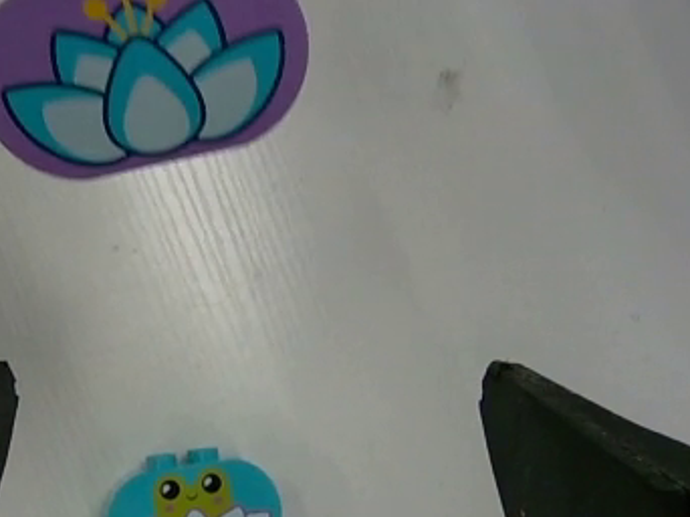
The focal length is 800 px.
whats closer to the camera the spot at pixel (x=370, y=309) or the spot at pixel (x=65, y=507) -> the spot at pixel (x=65, y=507)
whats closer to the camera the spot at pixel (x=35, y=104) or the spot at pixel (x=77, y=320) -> the spot at pixel (x=35, y=104)
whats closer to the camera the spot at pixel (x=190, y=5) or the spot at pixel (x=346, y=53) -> the spot at pixel (x=190, y=5)
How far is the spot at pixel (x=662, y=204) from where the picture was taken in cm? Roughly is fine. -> ~41 centimetres
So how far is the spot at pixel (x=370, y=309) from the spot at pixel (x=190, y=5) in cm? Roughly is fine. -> ~22 centimetres
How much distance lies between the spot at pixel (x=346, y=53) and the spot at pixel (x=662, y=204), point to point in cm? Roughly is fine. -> ~17 centimetres
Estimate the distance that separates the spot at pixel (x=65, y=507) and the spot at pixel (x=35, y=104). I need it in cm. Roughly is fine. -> ~20 centimetres
